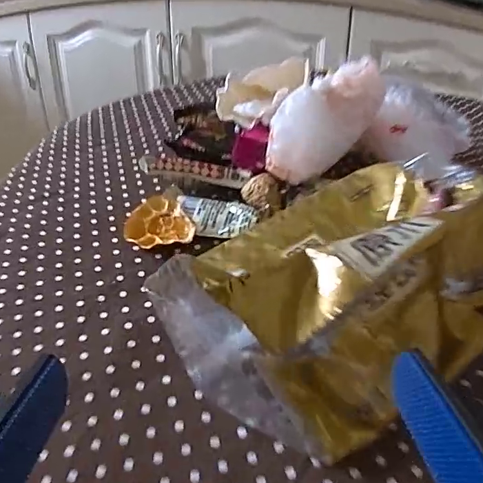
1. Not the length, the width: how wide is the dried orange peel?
Approximately 0.038 m.
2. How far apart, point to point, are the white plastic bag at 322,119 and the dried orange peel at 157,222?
Approximately 0.116 m.
